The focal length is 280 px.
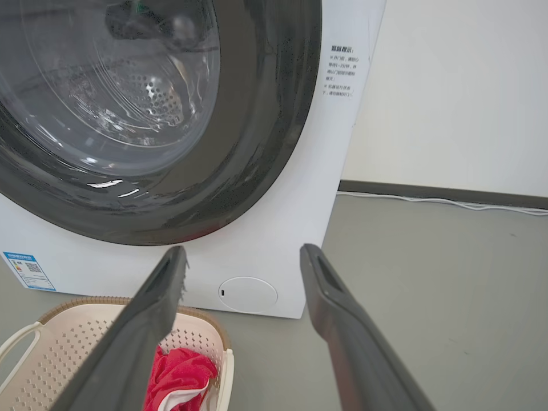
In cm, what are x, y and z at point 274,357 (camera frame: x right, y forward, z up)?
(0.0, 50.6, -27.2)

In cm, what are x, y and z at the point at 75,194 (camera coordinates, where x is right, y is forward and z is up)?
(-27.9, 36.3, 1.6)

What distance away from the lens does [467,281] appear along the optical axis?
68.6cm

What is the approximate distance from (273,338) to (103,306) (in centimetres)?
30.8

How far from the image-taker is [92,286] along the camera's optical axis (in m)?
0.524

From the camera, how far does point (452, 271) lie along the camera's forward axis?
0.707m

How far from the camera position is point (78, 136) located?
1.153 feet

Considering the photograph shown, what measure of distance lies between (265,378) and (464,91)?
75.0 centimetres

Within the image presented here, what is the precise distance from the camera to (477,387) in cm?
50.6

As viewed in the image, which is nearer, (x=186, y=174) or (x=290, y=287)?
(x=186, y=174)

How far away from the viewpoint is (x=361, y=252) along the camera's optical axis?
0.734m

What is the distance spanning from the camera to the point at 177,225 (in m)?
0.365

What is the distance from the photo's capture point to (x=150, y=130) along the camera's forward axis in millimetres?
349

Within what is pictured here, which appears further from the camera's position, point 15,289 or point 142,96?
point 15,289

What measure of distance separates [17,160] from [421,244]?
2.819 ft

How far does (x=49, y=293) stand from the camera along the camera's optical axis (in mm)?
557

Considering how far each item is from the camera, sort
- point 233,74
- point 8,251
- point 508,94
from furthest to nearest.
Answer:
1. point 508,94
2. point 8,251
3. point 233,74

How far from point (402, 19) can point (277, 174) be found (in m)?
0.523

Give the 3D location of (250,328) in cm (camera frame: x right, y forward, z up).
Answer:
(-4.6, 54.2, -23.7)

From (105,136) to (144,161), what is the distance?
0.067 meters

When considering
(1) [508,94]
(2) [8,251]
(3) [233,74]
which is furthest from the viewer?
(1) [508,94]

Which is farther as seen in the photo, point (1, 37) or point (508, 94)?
point (508, 94)

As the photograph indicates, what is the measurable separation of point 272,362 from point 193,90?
1.502 feet
